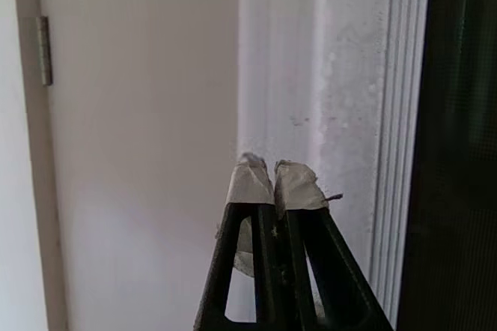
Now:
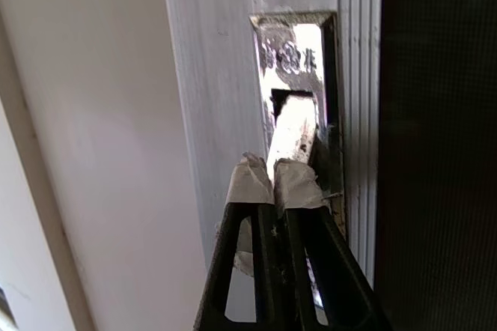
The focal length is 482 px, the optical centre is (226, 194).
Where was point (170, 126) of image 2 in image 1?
[191, 267]
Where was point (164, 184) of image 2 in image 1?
[177, 317]
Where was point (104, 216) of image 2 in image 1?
out of view
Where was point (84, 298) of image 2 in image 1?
out of view
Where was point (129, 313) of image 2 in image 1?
out of view
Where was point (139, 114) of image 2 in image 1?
[164, 251]
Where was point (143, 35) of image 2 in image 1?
[179, 187]
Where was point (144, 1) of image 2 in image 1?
[185, 161]
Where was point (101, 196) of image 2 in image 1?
[113, 315]
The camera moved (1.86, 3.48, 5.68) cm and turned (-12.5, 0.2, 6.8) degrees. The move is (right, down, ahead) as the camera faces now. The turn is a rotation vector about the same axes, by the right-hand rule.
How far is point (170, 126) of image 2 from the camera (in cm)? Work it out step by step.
Match in image 1: (191, 267)
Lens distortion: small
Corrected for the turn = (191, 267) rotated by (12.5, -0.2, -6.8) degrees = (192, 165)
Parallax in y = 165 - 126 = 39 px
Pixels from centre = 165 - 194 = -29 px
Depth = (focal length × move down - pixels from centre × move ahead) / parallax = (482 × 3.48 - (-29) × 5.68) / 39 = (1677.36 - (-164.72)) / 39 = 1842.08 / 39 = 47.2 cm
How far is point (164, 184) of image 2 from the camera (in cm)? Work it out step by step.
Match in image 1: (177, 317)
Lens distortion: small
Corrected for the turn = (177, 317) rotated by (12.5, -0.2, -6.8) degrees = (185, 214)
Parallax in y = 214 - 184 = 30 px
Pixels from centre = 214 - 194 = 20 px
Depth = (focal length × move down - pixels from centre × move ahead) / parallax = (482 × 3.48 - 20 × 5.68) / 30 = (1677.36 - 113.6) / 30 = 1563.76 / 30 = 52.1 cm
